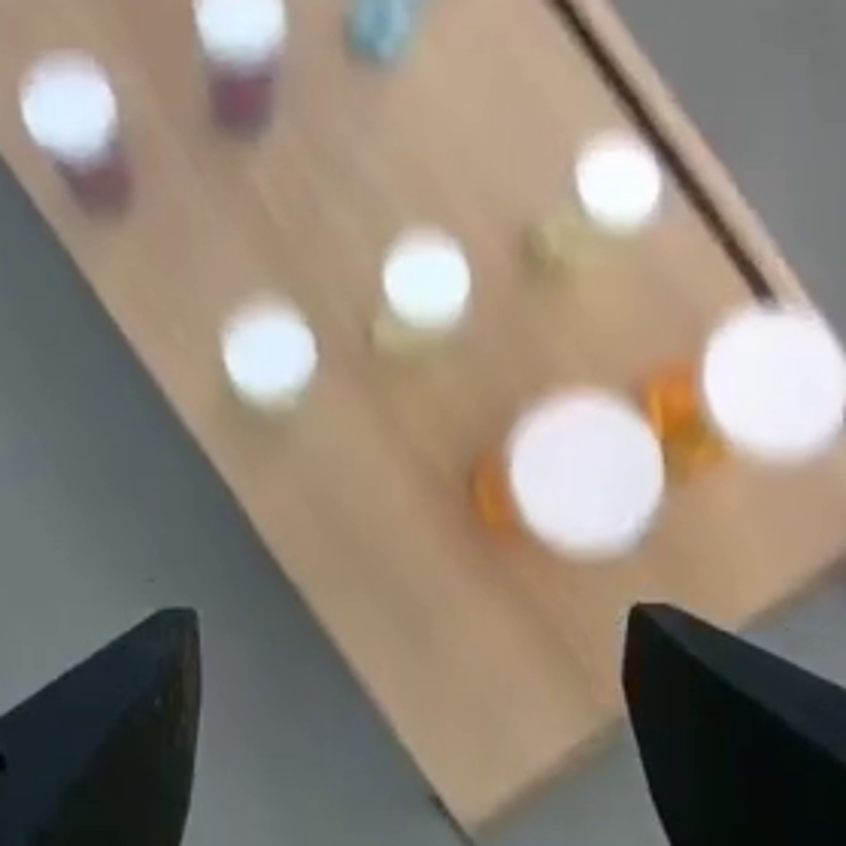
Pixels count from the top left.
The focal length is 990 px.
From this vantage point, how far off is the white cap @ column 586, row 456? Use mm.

Approximately 279 millimetres.

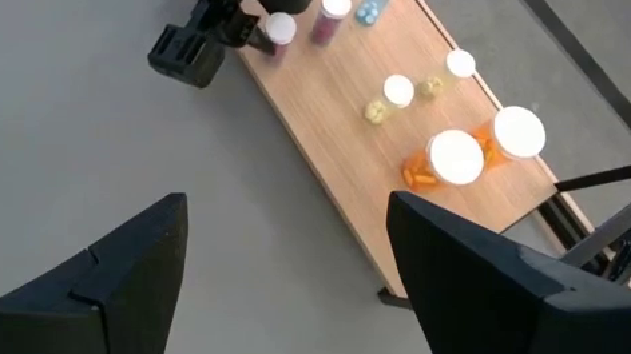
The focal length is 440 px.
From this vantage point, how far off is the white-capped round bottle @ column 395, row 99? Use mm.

Approximately 362 millimetres.

